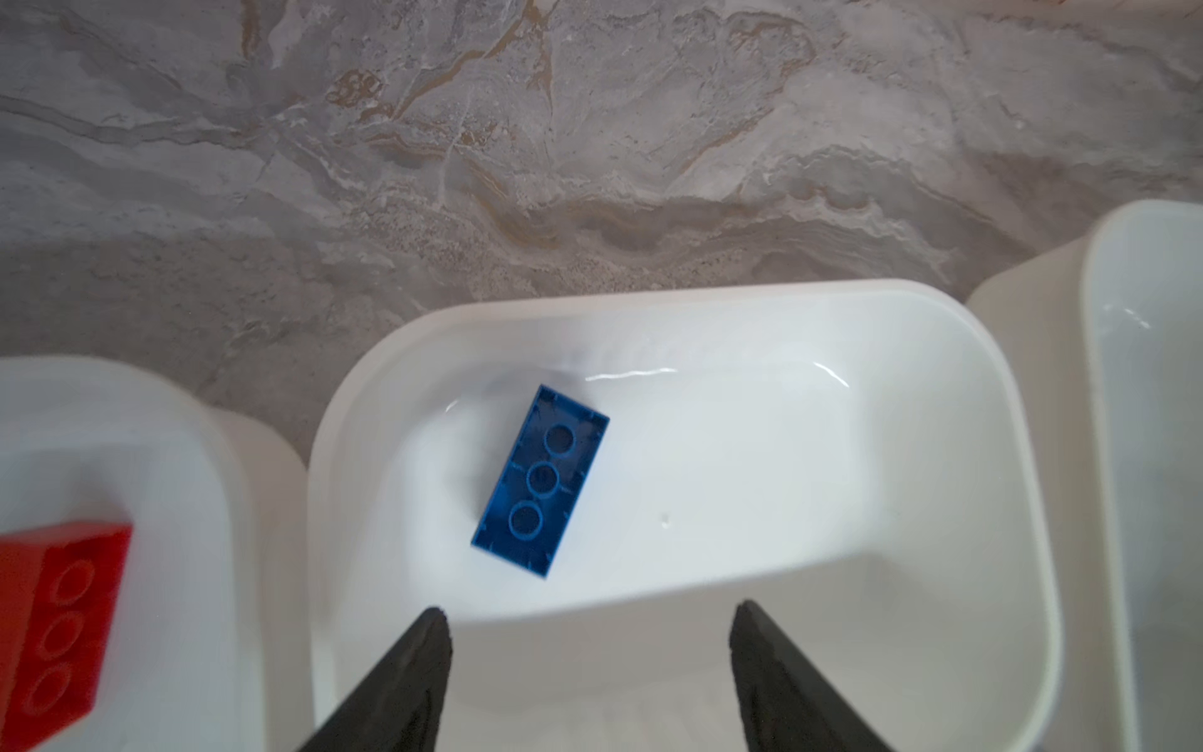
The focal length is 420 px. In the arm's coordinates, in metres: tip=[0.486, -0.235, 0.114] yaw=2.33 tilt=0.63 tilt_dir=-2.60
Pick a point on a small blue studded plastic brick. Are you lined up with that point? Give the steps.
Small blue studded plastic brick: pixel (524, 521)
Going straight down, the gripper lands at: (555, 558)
Gap right in the image ≈ -0.012 m
Gap up in the image ≈ 0.013 m
Image right, in the arm's axes = (cos(yaw), sin(yaw)) = (cos(2.33), sin(2.33)) = (-0.688, 0.725)
Image up, in the arm's axes = (-sin(yaw), cos(yaw)) = (-0.725, -0.688)
Move = gap right · image right + gap up · image up = -0.012 · (-0.688, 0.725) + 0.013 · (-0.725, -0.688) = (-0.001, -0.018) m
Goal = tip + move = (0.486, -0.235) + (-0.001, -0.018) = (0.485, -0.253) m
Distance to move = √((-0.001)² + (-0.018)²) = 0.018 m
Lined up (within 0.02 m)? 0.018 < 0.02, so yes
